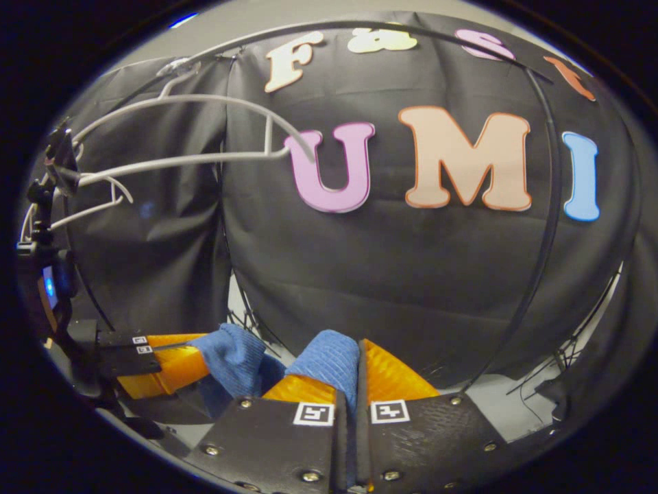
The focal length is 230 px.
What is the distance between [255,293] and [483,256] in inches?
35.52

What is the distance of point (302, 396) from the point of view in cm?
7.4

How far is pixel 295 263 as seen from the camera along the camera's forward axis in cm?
78.9

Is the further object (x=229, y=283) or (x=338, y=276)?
(x=229, y=283)

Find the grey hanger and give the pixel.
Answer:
(182, 130)

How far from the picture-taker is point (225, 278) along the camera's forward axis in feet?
2.860

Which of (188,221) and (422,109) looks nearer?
(422,109)

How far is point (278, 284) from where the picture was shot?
2.766 ft

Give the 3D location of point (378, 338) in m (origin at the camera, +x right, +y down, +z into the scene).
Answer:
(0.183, 0.394, 0.744)

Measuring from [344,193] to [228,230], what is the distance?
55.7 cm

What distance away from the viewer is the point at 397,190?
0.549 meters

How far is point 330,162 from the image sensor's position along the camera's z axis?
2.001 ft

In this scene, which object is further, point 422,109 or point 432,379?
point 432,379

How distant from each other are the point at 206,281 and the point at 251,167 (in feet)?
1.758

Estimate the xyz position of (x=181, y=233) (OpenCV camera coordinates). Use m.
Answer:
(-0.536, -0.058, 0.658)

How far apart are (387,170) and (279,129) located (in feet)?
1.362

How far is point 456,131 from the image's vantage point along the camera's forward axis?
15.63 inches

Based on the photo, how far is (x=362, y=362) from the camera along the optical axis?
10.2 cm
